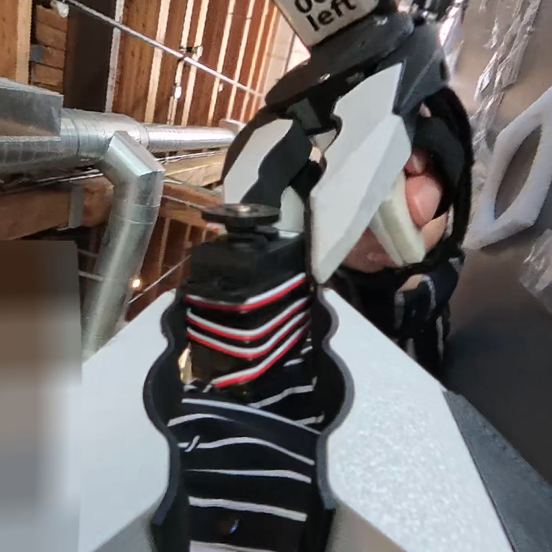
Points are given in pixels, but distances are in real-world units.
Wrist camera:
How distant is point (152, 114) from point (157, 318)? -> Roughly 17.6 ft
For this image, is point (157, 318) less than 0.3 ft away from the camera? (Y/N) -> N
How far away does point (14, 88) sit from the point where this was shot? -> Roughly 7.6 ft
